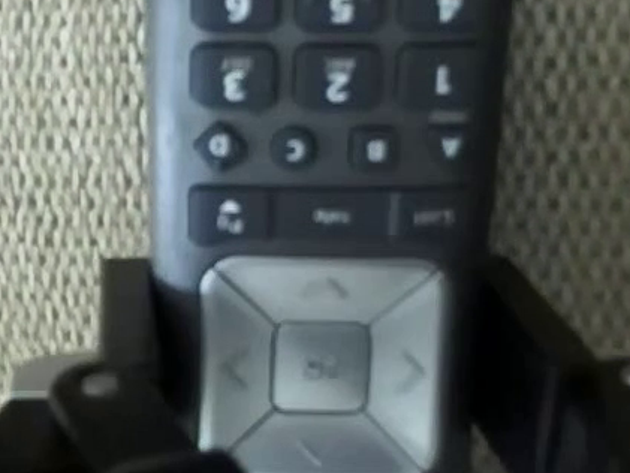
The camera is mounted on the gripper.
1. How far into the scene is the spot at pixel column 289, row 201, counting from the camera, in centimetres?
It's roughly 14.5 cm from the lens.
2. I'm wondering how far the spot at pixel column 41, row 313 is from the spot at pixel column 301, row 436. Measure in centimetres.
My estimate is 6.9 cm.
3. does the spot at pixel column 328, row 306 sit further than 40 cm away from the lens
no
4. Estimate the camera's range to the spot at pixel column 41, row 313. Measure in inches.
Its depth is about 8.0 in.
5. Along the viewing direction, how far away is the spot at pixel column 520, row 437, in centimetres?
It's 15.1 cm away.
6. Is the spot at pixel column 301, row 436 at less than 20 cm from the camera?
yes
